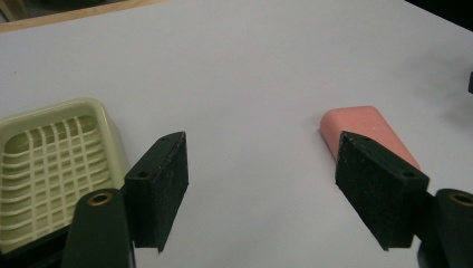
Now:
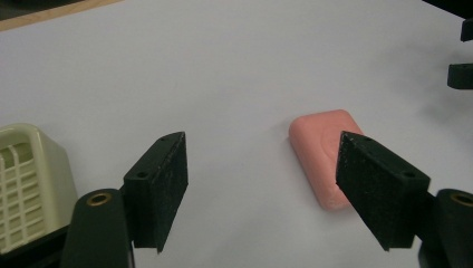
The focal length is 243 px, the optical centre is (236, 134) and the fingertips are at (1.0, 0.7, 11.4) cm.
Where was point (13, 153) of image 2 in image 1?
[77, 124]
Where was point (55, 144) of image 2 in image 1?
[111, 120]
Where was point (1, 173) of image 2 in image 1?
[68, 140]
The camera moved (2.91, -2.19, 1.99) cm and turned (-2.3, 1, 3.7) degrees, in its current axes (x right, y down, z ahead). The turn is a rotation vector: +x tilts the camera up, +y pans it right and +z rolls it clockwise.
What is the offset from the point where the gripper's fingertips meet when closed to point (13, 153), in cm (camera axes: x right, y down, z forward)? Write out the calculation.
In image 1: (77, 124)
Lens distortion: small
Corrected for the turn = (77, 124) rotated by (2.3, -1, -3.7) degrees = (70, 125)
Disparity in x = 70 - 13 = 57 px
Pixels from centre = 70 - 236 = -166 px
Depth = (focal length * move right - pixels from centre * move ahead) / disparity = (243 * 2.91 - (-166) * 1.99) / 57 = (707.13 - (-330.34)) / 57 = 1037.47 / 57 = 18.2 cm
Right of the camera ~ -16.9 cm
Down from the camera ~ 1.5 cm
Offset = (right, down, depth) - fingertips = (-16.9, 1.5, 18.2) - (1.0, 0.7, 11.4) = (-17.9, 0.8, 6.8) cm
Between the fingers? no
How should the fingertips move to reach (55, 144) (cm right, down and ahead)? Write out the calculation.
In image 1: (111, 120)
Lens distortion: small
Corrected for the turn = (111, 120) rotated by (2.3, -1, -3.7) degrees = (104, 118)
Disparity in x = 104 - 55 = 49 px
Pixels from centre = 104 - 236 = -132 px
Depth = (focal length * move right - pixels from centre * move ahead) / disparity = (243 * 2.91 - (-132) * 1.99) / 49 = (707.13 - (-262.68)) / 49 = 969.81 / 49 = 19.8 cm
Right of the camera ~ -15.0 cm
Down from the camera ~ 0.9 cm
Offset = (right, down, depth) - fingertips = (-15.0, 0.9, 19.8) - (1.0, 0.7, 11.4) = (-16.0, 0.2, 8.4) cm
Between the fingers? no
